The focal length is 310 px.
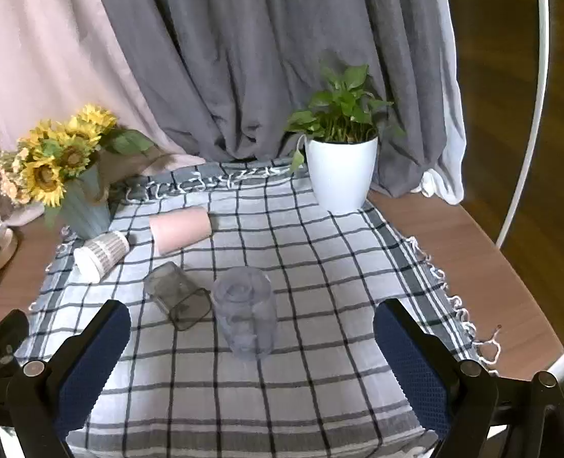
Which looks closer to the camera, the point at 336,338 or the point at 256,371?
the point at 256,371

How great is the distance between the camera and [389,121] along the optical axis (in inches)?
23.76

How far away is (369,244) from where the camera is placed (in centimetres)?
54.2

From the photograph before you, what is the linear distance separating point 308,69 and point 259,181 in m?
0.282

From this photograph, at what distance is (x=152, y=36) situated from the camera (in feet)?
1.599

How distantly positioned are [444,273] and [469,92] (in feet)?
1.153

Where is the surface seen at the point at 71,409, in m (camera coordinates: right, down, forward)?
(-0.055, 0.051, 0.060)

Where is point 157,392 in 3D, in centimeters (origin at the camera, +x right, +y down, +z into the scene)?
(-15.6, 21.6, 34.4)

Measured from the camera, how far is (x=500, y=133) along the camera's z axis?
1.454 feet

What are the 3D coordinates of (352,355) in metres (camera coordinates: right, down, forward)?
(0.094, 0.165, 0.378)

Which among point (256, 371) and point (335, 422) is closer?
point (335, 422)

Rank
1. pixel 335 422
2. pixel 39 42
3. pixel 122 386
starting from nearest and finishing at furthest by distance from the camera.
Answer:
pixel 335 422 → pixel 122 386 → pixel 39 42

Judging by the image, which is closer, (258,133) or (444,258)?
(444,258)

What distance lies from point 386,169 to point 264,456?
585 millimetres

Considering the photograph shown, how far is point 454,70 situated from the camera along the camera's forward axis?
49.6cm

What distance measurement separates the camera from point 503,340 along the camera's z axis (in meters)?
0.356

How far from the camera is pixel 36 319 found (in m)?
0.425

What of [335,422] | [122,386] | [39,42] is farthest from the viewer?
[39,42]

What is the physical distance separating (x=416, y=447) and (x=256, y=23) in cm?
71.2

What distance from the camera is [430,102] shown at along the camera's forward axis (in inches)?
20.34

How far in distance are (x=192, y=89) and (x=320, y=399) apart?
1.981ft

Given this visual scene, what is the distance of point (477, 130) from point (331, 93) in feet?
1.006

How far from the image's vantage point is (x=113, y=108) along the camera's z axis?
589 mm
